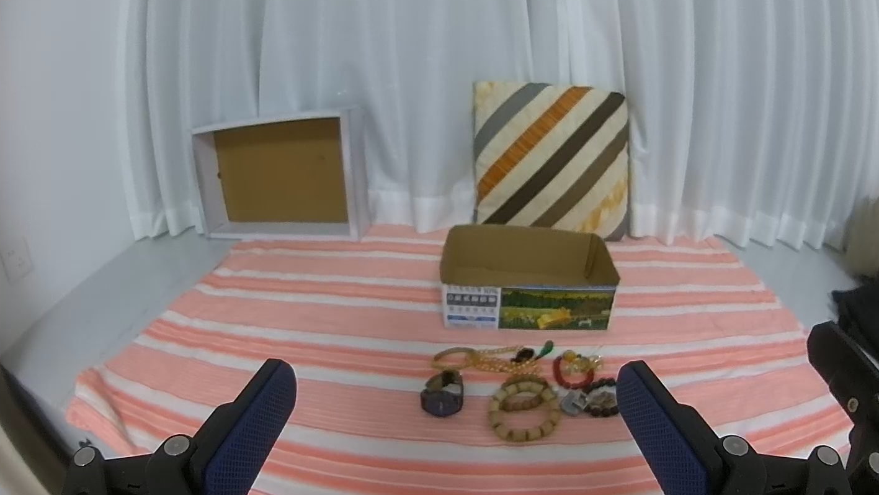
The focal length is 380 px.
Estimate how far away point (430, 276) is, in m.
0.758
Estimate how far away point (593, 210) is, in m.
0.870
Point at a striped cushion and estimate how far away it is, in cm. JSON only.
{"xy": [551, 159], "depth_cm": 84.5}
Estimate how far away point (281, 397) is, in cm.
9.6
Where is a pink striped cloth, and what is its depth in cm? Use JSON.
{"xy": [334, 333], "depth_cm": 58.1}
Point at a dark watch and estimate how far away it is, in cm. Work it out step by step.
Location: (444, 394)
Edge pixels: (420, 393), (464, 393)
Size in the image = 464 - 420 = 44 px
Actual size ≈ 5.3 cm
Depth = focal length * actual size / size in the image = 380 * 5.3 / 44 = 45.8 cm
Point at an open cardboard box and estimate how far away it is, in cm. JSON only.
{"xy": [530, 271], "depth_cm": 76.3}
